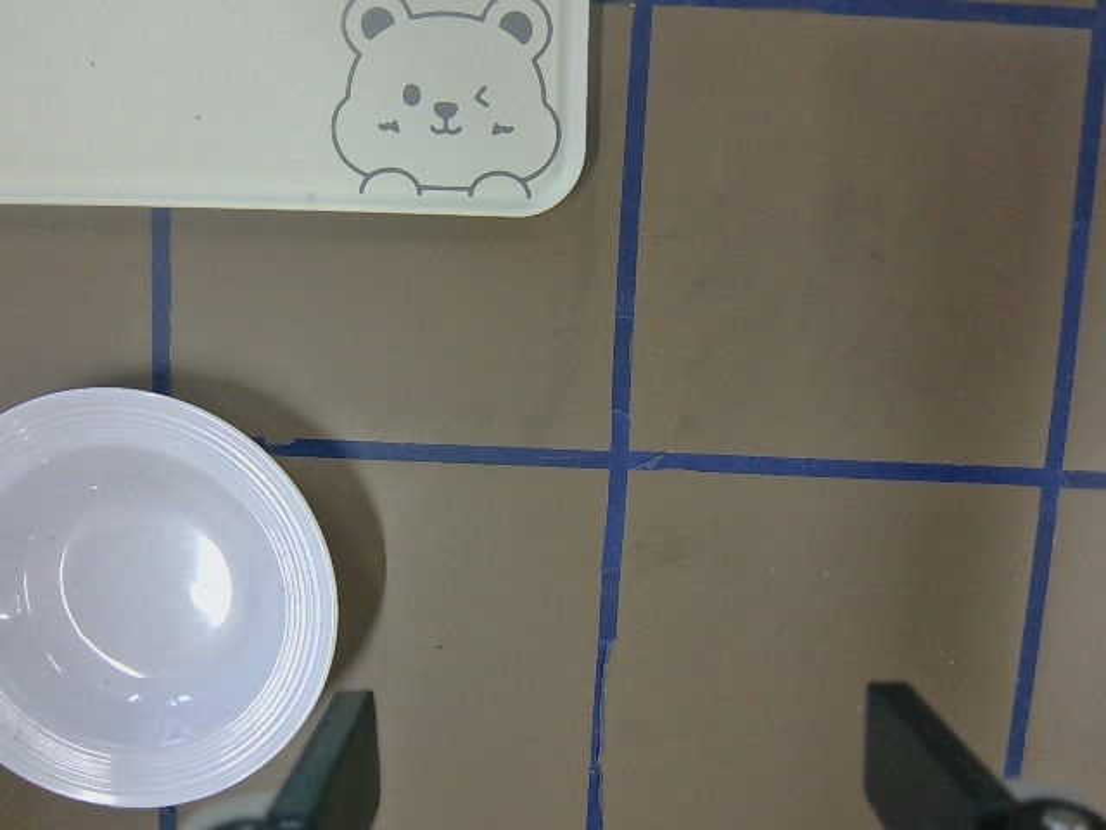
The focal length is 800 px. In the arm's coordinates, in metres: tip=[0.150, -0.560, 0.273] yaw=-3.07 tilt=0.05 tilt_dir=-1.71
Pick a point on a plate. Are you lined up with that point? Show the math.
Plate: at (170, 600)
Where the gripper would land: (575, 489)
Gap right in the picture: about -0.223 m
Gap up in the picture: about -0.055 m
Picture right, in the arm's axes = (cos(yaw), sin(yaw)) = (cos(-3.07), sin(-3.07)) = (-0.997, -0.072)
Picture up, in the arm's axes = (-sin(yaw), cos(yaw)) = (0.072, -0.997)
Move = gap right * picture right + gap up * picture up = -0.223 * (-0.997, -0.072) + (-0.055) * (0.072, -0.997) = (0.218, 0.071) m
Goal = tip + move = (0.150, -0.560) + (0.218, 0.071) = (0.368, -0.489) m
Distance to move = sqrt(0.218^2 + 0.071^2) = 0.229 m
Lined up (within 0.02 m)? 0.229 >= 0.02, so no
